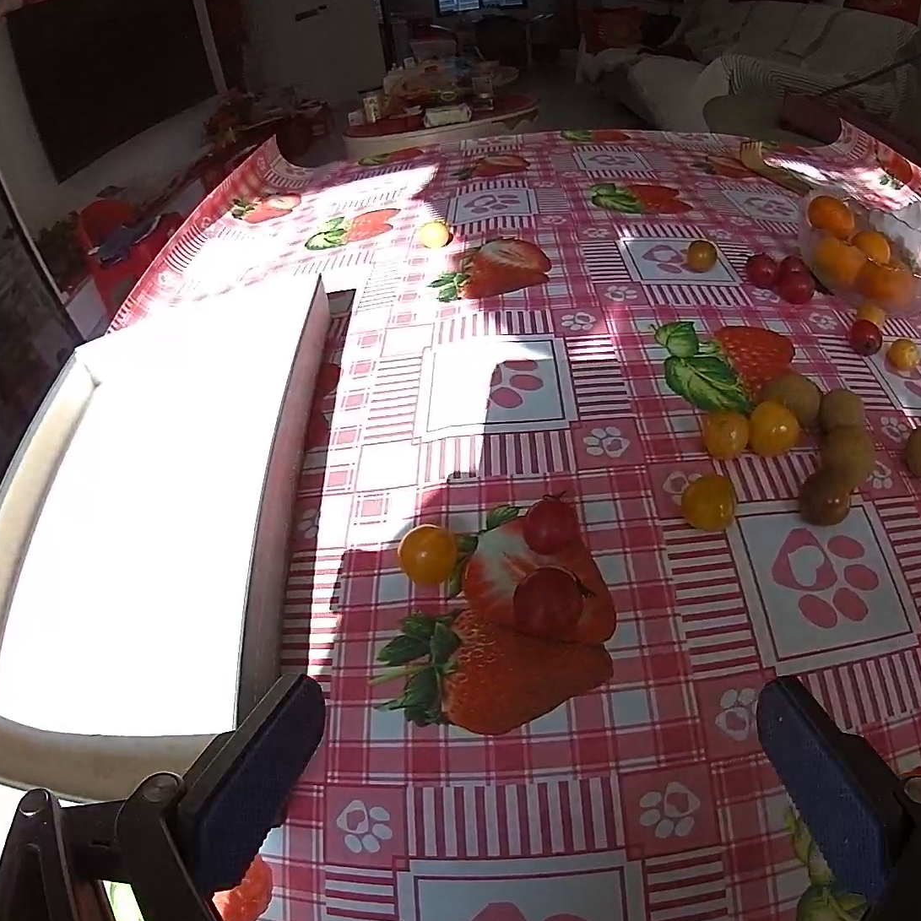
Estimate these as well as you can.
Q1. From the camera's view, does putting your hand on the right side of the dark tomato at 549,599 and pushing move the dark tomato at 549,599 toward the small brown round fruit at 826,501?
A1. no

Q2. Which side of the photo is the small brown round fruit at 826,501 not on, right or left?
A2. left

